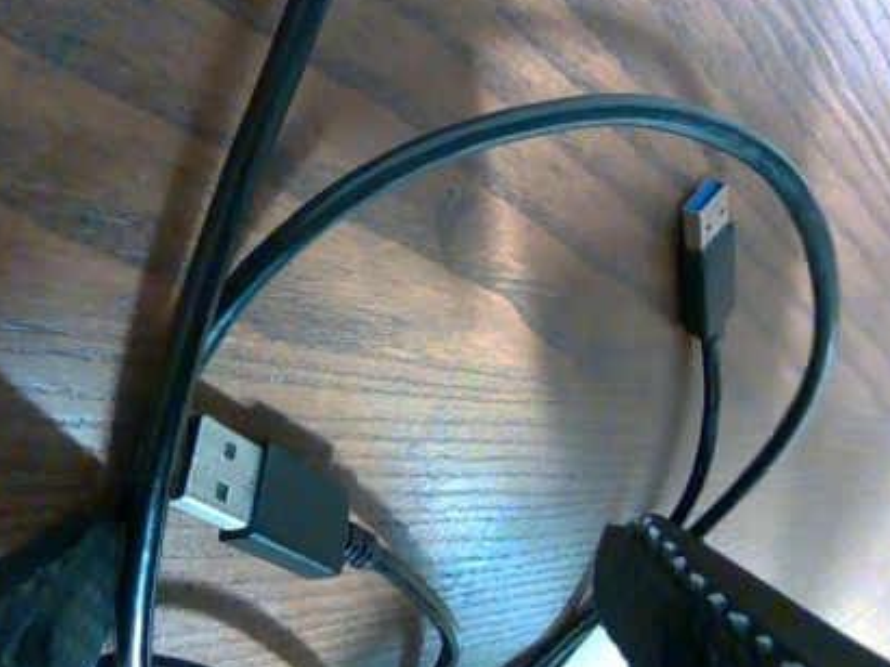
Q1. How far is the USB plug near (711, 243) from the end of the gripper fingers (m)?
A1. 0.118 m

